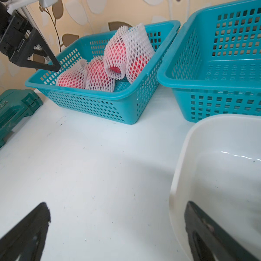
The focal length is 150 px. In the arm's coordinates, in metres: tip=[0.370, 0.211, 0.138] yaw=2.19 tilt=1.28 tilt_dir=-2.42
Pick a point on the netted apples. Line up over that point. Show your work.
Netted apples: at (98, 75)
Where the gripper would land: (146, 247)
Offset right in the picture ≈ -0.064 m
Offset up in the picture ≈ 0.327 m
Picture right, in the arm's axes = (cos(yaw), sin(yaw)) = (cos(2.19), sin(2.19)) = (-0.580, 0.814)
Picture up, in the arm's axes = (-sin(yaw), cos(yaw)) = (-0.814, -0.580)
Move = offset right × picture right + offset up × picture up = -0.064 × (-0.580, 0.814) + 0.327 × (-0.814, -0.580) = (-0.229, -0.242) m
Target = tip + move = (0.370, 0.211) + (-0.229, -0.242) = (0.141, -0.031) m
Distance to move = √((-0.229)² + (-0.242)²) = 0.333 m
Lined up to begin with (within 0.02 m)? 0.333 ≥ 0.02, so no
